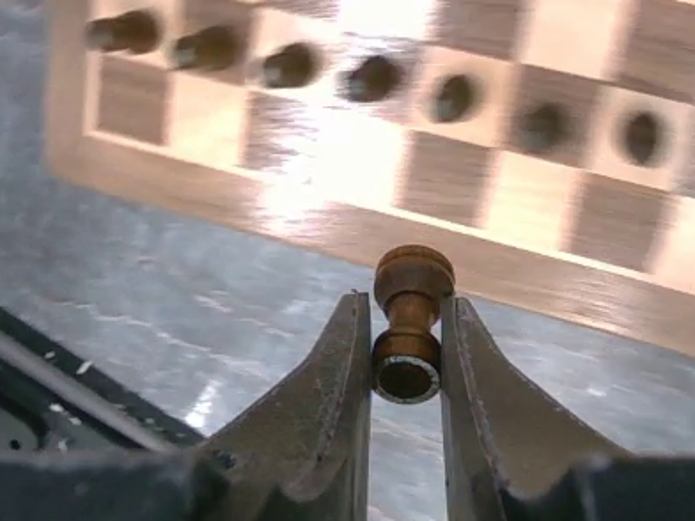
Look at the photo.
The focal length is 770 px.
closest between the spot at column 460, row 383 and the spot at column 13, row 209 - The spot at column 460, row 383
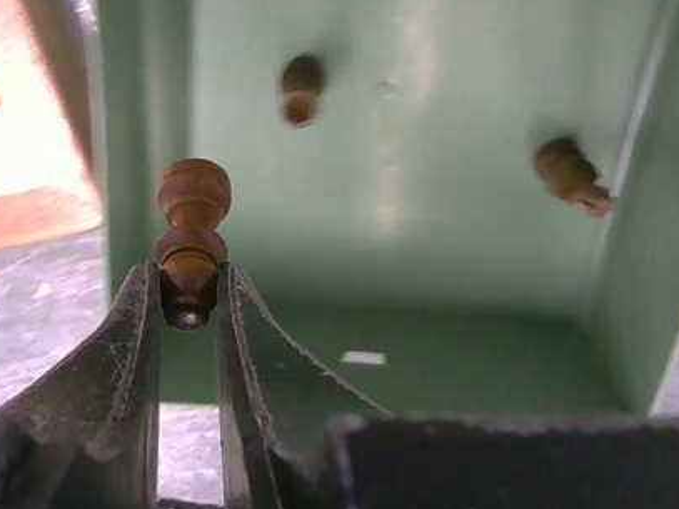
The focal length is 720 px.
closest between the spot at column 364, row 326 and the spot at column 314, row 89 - The spot at column 314, row 89
